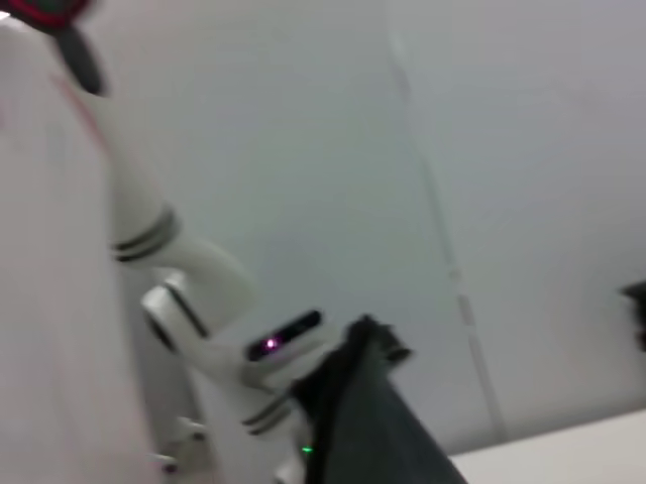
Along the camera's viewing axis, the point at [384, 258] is 814 mm out.
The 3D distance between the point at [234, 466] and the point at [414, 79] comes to 573 mm.
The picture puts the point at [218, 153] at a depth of 794 mm.
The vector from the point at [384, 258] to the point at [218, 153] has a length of 257 mm.
